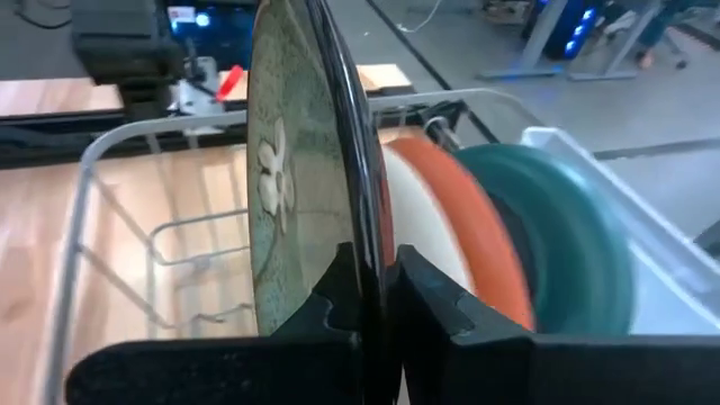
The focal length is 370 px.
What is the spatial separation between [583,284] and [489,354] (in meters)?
0.195

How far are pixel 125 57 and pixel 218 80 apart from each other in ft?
0.589

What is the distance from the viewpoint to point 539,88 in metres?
2.566

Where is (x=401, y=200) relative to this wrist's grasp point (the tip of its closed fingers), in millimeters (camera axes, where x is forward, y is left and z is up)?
(68, -10, 18)

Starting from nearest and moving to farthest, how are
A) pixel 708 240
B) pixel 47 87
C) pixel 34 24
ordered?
1. pixel 47 87
2. pixel 708 240
3. pixel 34 24

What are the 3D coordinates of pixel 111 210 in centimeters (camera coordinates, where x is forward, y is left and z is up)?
(37.7, 25.5, -1.2)

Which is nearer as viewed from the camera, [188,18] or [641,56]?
[188,18]

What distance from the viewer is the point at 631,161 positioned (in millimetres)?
2076

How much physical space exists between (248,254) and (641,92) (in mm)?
3381

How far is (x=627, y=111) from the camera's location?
2487 millimetres

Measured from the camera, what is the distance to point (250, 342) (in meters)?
0.037

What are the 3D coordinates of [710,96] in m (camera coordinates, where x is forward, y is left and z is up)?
(2.832, -2.753, 0.801)

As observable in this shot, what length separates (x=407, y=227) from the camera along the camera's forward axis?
0.558 feet

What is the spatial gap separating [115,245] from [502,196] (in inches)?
13.78

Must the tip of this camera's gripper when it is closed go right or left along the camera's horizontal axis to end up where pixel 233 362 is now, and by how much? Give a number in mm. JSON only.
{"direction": "left", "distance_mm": 22}

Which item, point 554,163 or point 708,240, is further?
point 708,240

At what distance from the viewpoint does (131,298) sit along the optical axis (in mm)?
317

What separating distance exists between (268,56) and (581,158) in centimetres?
26.6

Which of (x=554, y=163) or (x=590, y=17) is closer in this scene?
(x=554, y=163)

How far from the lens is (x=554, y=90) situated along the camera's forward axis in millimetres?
2566

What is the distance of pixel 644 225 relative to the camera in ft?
0.896

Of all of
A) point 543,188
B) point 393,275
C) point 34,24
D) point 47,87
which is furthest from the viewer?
point 34,24

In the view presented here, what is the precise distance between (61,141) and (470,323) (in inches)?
19.51

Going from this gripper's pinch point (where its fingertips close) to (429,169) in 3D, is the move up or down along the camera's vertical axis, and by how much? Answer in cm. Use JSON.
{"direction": "up", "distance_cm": 3.4}

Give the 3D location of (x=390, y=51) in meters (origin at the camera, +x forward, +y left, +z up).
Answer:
(2.626, -0.237, 1.063)

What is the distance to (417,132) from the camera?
0.547 metres

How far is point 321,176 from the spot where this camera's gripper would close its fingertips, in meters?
0.041
